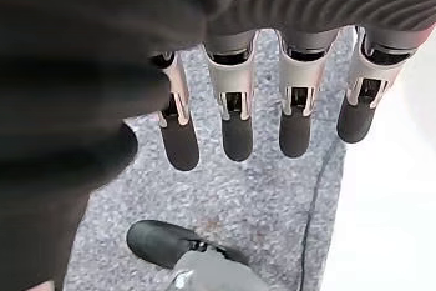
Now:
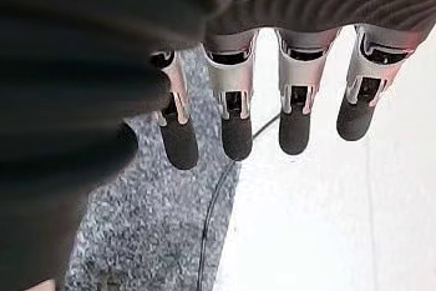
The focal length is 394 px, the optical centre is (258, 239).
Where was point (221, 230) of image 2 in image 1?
[335, 191]
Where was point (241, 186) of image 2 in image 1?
[349, 155]
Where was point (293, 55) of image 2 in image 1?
on the gripper
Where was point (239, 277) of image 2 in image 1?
[353, 228]
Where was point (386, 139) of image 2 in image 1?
out of view
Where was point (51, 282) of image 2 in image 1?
on the gripper
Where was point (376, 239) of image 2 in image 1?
out of view
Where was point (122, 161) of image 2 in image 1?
on the gripper
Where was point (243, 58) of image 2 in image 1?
on the gripper
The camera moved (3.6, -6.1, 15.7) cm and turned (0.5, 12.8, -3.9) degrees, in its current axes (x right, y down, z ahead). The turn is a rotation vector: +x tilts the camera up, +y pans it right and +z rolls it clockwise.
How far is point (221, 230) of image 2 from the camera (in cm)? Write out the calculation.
Same point in image 1: (335, 191)
Lens distortion: small
Corrected for the turn = (335, 191) rotated by (-0.5, -12.8, 3.9) degrees = (249, 198)
Parallax in y = 198 − 230 = -32 px
Pixels from centre = 198 − 239 = -41 px
Depth = (focal length × move down − pixels from centre × move ahead) / parallax = (394 × (-6.1) − (-41) × 15.7) / (-32) = (-2403.4 − (-643.7)) / (-32) = -1759.7 / (-32) = 55.0 cm
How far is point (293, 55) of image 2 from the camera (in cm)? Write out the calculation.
Same point in image 1: it moves with the camera, so can't triangulate
Depth ≈ 14.4 cm
